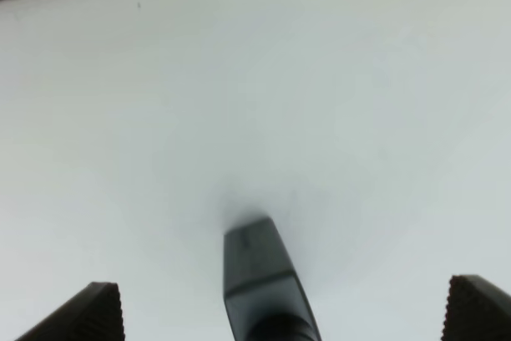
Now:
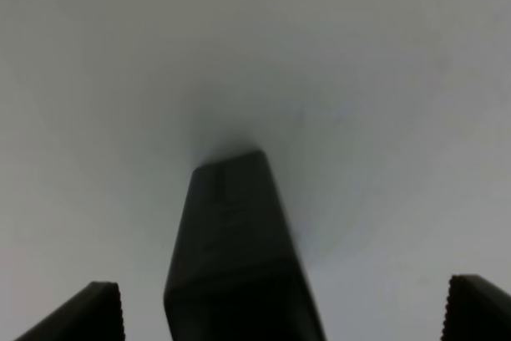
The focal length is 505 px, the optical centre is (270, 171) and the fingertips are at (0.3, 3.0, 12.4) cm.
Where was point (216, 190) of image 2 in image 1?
[241, 245]
